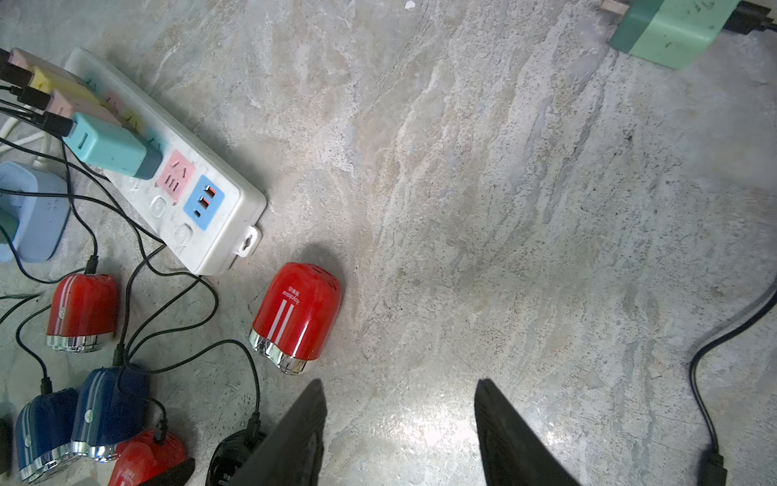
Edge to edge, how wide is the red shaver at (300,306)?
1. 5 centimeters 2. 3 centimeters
1
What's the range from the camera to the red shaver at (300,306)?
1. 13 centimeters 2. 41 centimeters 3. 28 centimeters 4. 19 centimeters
4
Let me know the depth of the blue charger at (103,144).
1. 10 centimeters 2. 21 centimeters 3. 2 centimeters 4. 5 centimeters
2
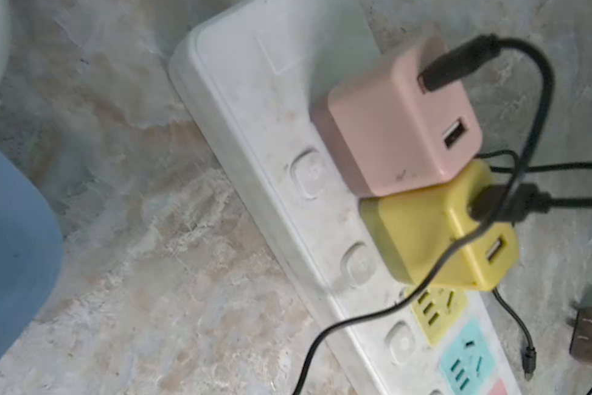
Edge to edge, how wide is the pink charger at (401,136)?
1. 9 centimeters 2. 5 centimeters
2
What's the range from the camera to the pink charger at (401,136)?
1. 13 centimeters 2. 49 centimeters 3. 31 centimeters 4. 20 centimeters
1
